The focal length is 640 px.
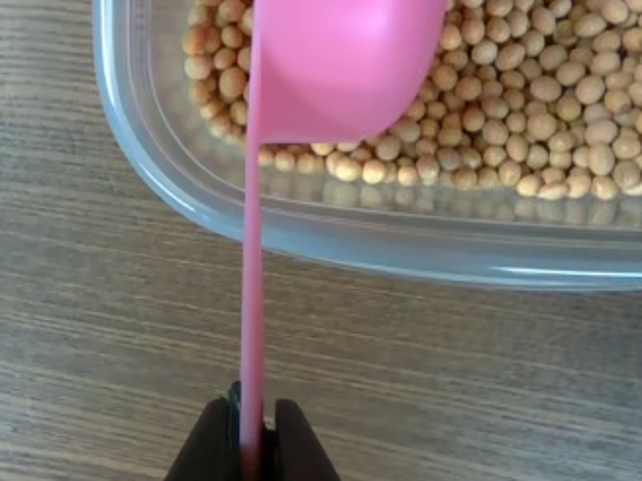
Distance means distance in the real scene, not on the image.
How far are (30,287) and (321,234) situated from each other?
5.04 inches

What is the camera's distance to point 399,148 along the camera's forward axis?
6.53 inches

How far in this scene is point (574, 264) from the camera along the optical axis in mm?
137

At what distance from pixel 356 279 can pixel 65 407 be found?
0.112 meters

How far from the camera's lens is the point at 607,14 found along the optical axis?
161 mm

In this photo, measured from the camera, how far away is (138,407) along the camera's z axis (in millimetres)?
221

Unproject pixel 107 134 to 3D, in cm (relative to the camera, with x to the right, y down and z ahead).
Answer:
(-7.0, -3.4, 20.0)

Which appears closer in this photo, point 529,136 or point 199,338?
point 529,136

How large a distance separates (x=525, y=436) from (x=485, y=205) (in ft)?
0.329

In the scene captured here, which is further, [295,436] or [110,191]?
[110,191]

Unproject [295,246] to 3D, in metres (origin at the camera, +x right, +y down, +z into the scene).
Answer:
(-0.006, 0.001, 0.137)

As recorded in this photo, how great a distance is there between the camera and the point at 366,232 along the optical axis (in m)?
0.132

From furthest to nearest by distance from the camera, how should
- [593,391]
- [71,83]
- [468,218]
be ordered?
1. [593,391]
2. [71,83]
3. [468,218]

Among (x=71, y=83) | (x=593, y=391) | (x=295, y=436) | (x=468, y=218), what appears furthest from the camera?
(x=593, y=391)

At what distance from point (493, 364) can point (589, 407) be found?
3.4 centimetres

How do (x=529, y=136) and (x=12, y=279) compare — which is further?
(x=12, y=279)

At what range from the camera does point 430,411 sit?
0.721ft

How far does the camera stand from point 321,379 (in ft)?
0.714

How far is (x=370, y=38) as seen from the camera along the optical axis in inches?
4.43

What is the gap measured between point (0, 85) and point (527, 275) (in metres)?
0.169

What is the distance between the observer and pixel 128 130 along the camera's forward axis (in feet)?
0.413

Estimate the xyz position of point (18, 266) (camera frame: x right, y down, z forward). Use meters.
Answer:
(-0.104, 0.009, 0.210)

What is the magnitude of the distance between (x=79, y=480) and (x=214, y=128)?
0.151 metres
